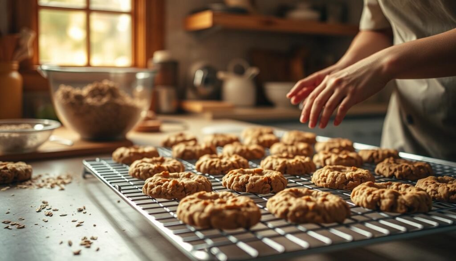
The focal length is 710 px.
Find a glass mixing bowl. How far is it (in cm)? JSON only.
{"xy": [99, 98], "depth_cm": 161.7}
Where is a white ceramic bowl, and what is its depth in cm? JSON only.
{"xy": [278, 93], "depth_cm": 229.9}
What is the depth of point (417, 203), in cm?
114.0
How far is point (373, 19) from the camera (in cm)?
157.6
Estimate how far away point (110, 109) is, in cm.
160.8
